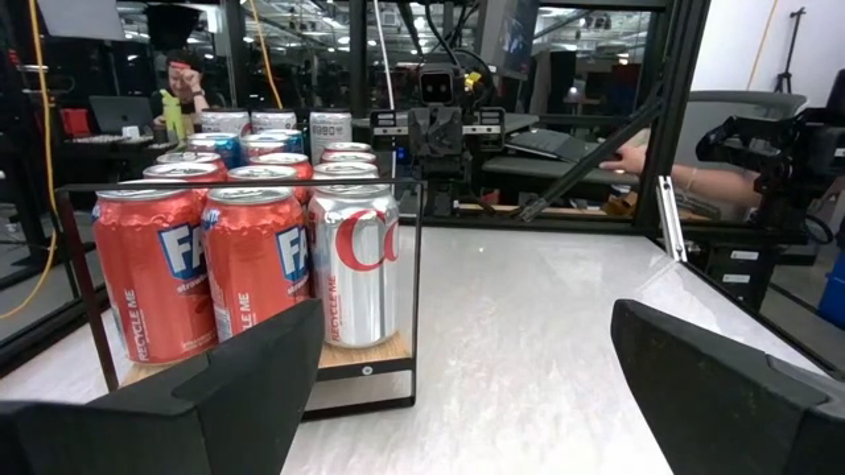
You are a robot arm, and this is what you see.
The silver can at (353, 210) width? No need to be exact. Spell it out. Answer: six centimetres
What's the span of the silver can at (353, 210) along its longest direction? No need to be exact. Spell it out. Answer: twelve centimetres
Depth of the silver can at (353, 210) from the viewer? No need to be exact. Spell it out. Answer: twenty-eight centimetres
